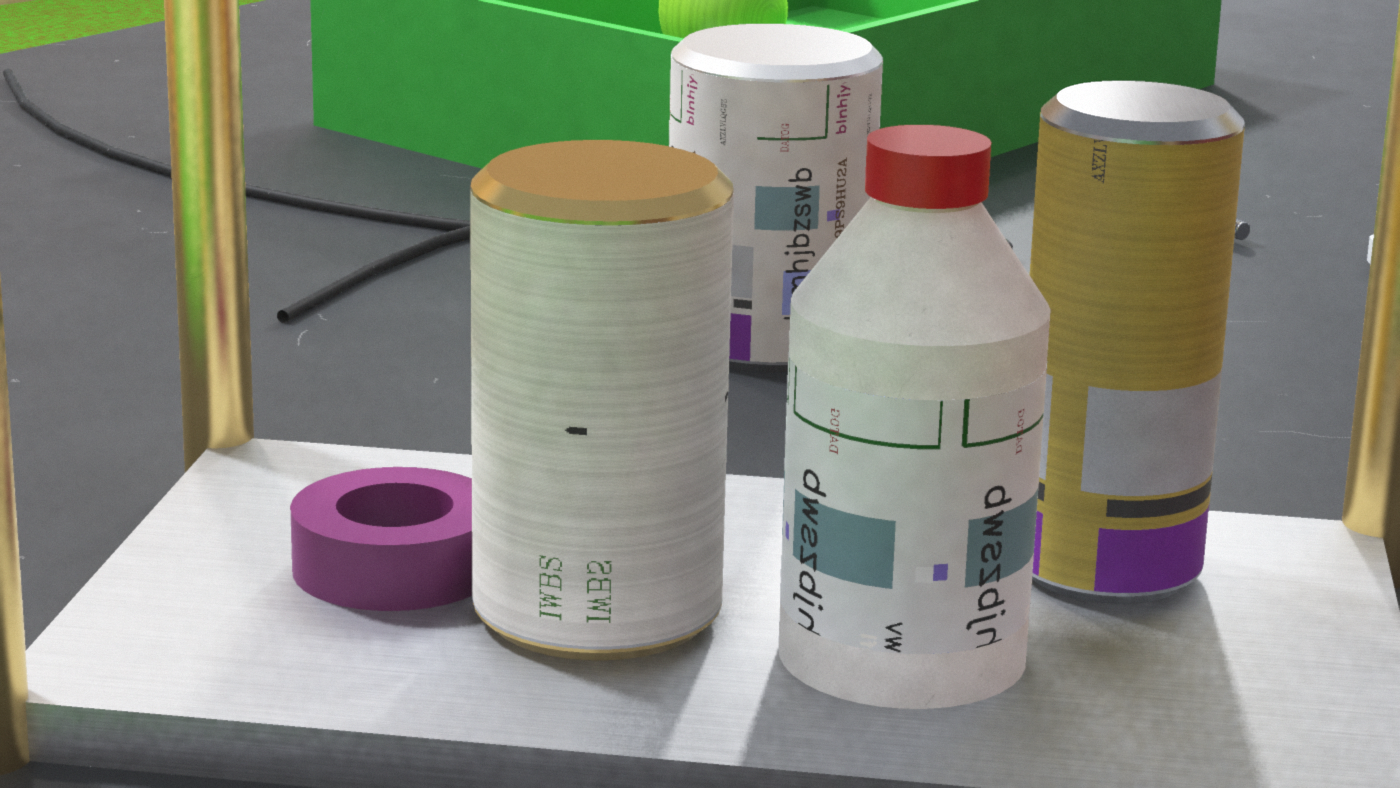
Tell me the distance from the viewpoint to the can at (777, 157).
0.929 m
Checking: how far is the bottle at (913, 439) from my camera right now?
0.652 m
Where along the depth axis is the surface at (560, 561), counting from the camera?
0.685 m
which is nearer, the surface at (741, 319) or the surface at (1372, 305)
the surface at (1372, 305)
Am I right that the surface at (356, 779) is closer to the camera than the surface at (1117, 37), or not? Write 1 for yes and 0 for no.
1
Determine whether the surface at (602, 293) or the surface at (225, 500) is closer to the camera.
the surface at (602, 293)
